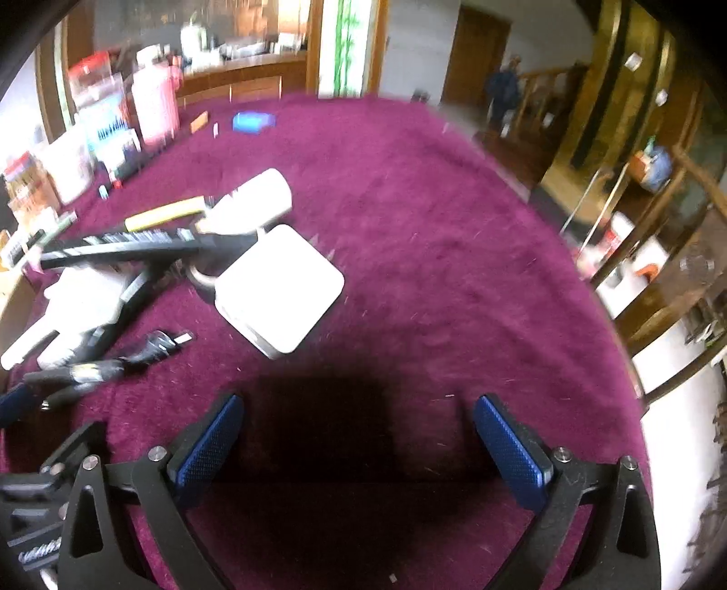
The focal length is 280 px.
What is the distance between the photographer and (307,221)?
19.8 centimetres

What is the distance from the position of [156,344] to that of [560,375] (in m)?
0.234

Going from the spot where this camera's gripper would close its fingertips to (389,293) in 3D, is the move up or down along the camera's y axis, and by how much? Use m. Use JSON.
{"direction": "up", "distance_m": 0.048}

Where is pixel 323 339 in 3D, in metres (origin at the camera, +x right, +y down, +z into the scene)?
(-0.018, 0.014, 0.144)

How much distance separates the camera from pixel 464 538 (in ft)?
0.289

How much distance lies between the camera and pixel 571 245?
4.574ft

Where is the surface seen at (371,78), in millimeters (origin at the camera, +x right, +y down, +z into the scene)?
(54, -970, 850)

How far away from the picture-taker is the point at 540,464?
61 millimetres

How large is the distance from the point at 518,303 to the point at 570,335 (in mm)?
47

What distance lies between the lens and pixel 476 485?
10.3cm

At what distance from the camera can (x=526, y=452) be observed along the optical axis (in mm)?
68

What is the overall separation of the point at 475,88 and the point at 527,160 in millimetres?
2585

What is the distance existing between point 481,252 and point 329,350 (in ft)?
0.449

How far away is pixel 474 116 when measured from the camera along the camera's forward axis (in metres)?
3.185

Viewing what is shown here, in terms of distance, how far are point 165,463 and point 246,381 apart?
6.7 cm

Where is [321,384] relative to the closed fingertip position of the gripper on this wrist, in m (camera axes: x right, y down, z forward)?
(-0.019, -0.002, 0.000)

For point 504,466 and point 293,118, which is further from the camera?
point 293,118

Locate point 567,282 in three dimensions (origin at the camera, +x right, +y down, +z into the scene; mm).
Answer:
(170, -24, 180)

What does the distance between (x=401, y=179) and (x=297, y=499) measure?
267mm

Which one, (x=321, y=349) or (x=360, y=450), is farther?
(x=321, y=349)

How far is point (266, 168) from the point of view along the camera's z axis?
247 mm

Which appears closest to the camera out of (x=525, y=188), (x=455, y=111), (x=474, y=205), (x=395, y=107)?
(x=474, y=205)

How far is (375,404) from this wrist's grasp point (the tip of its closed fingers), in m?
0.010

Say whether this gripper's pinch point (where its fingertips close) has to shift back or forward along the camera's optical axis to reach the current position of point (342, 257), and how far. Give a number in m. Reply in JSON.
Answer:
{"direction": "forward", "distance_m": 0.050}

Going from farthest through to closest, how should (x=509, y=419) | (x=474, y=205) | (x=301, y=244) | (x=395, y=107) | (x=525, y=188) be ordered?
(x=525, y=188) → (x=395, y=107) → (x=474, y=205) → (x=301, y=244) → (x=509, y=419)

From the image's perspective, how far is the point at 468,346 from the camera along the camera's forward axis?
14.6 cm
